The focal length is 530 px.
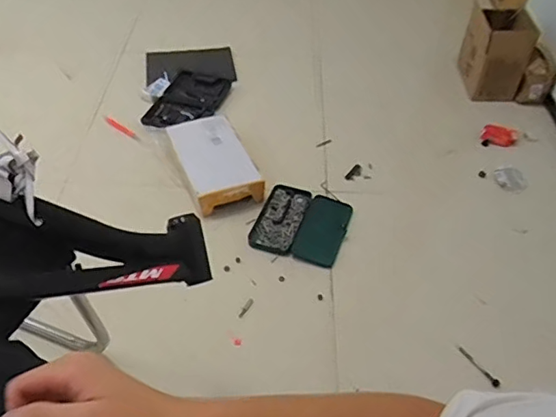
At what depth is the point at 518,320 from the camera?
1.287m

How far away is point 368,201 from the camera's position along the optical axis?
1.565 meters

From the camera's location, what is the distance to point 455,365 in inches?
47.61

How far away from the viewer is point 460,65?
6.291 ft

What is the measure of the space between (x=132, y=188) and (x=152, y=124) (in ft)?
0.810

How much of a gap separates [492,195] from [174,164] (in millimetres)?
938

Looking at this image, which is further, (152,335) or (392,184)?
(392,184)

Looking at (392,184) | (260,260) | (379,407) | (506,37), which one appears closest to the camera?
(379,407)

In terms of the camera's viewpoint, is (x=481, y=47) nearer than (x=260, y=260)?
No

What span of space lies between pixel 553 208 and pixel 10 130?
1.704 metres

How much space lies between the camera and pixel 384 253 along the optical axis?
1403 mm

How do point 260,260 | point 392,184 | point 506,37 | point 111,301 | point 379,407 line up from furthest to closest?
point 506,37 > point 392,184 > point 260,260 > point 111,301 > point 379,407

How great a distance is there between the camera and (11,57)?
208.8cm

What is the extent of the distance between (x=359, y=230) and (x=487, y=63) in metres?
0.814

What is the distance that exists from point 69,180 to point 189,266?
0.895 metres

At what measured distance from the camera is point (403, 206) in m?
1.521

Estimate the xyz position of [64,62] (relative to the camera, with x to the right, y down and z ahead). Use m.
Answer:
(-0.815, -0.554, 2.061)

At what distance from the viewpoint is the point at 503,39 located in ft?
5.832

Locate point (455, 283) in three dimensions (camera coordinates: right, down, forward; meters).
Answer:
(0.445, 0.189, 1.347)

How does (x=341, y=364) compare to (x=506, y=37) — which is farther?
(x=506, y=37)

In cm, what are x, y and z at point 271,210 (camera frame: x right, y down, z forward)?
(-2.0, 0.8, 152.5)

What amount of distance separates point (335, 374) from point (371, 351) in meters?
0.106

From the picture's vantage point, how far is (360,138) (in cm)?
216.4
